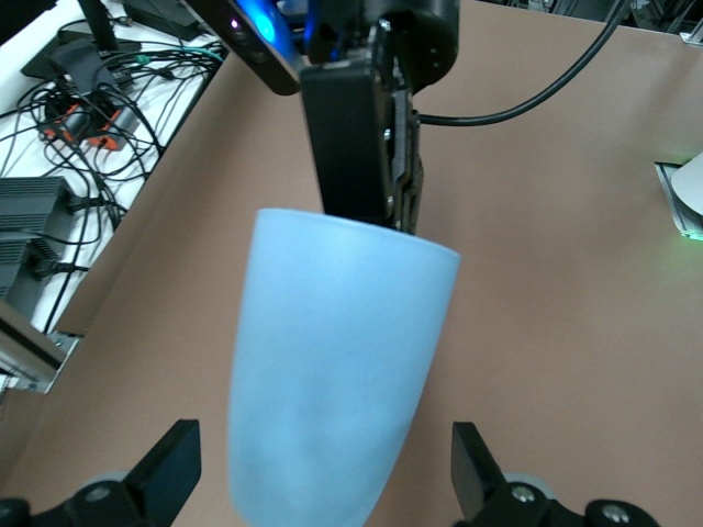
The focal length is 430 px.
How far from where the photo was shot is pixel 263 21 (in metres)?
0.248

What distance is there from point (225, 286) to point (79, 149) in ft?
1.194

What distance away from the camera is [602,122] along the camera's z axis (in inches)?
34.98

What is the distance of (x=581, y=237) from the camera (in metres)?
0.702

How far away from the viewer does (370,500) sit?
199 mm

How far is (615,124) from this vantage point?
887 mm

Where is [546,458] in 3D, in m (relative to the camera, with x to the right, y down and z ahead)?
(0.228, 0.226, 0.502)

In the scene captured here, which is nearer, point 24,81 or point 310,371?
point 310,371

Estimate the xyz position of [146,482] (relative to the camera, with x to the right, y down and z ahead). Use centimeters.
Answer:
(-5.6, 5.8, 11.4)

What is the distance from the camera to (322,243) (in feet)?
0.574

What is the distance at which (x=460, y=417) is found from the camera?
52.2 centimetres

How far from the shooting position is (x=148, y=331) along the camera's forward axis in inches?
21.60

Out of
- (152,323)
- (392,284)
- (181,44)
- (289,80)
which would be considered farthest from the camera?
(181,44)

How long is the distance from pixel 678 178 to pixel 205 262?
83.4 cm

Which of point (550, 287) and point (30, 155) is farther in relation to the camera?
point (30, 155)

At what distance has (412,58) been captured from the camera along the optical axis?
0.241 m

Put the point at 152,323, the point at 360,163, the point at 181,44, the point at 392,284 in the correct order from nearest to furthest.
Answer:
the point at 392,284, the point at 360,163, the point at 152,323, the point at 181,44

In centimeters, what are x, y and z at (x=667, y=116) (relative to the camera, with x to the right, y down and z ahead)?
(67.8, -32.9, 91.6)

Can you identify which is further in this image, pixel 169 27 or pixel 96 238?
pixel 169 27

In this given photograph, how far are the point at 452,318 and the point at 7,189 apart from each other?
668mm

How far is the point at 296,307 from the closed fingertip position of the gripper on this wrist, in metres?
0.050

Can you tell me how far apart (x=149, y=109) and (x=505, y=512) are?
87.8 cm

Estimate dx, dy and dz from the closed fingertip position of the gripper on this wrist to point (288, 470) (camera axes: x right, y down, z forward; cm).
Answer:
(-1.9, 2.7, 2.3)

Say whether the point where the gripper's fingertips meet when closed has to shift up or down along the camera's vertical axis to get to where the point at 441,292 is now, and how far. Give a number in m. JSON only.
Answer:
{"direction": "up", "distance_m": 0.051}

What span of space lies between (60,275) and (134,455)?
286 millimetres

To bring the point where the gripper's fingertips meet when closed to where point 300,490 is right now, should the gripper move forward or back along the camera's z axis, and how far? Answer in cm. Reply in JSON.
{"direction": "forward", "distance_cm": 2.3}

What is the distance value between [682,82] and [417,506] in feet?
3.703
